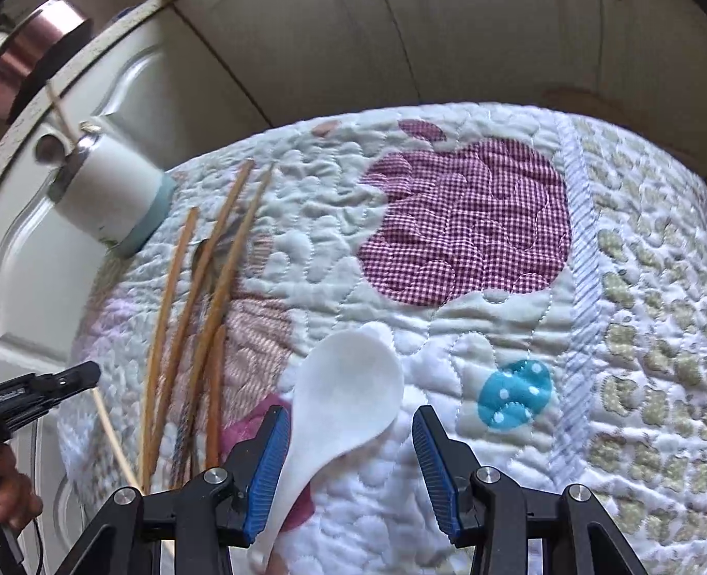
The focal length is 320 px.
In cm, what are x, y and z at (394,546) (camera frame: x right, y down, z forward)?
(2.0, 11.4, 10.8)

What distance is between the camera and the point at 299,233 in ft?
0.665

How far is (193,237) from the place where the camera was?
0.245 meters

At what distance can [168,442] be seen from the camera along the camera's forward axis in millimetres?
173

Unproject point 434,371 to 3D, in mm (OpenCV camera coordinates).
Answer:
(37, 37, 137)

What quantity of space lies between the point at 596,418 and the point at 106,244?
419 millimetres

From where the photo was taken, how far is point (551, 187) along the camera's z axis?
15.6cm

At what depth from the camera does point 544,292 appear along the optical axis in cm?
13.4

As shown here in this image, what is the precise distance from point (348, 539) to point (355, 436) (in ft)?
0.173

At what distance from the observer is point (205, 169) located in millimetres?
286

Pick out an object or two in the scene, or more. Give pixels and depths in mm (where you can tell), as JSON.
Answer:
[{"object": "metal pot", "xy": [38, 33]}, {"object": "chopsticks", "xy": [219, 300], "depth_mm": 184}, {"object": "cup", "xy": [110, 199], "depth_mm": 233}, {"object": "white ceramic spoon", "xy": [343, 380], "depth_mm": 147}]

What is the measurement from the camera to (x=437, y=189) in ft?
0.595

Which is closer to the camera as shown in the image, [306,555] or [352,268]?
[306,555]

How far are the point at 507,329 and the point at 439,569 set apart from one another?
11.5cm

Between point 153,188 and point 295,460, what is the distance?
0.293 metres

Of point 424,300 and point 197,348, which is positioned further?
point 197,348

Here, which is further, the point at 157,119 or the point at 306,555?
the point at 157,119

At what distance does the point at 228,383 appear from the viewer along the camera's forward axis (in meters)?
0.174
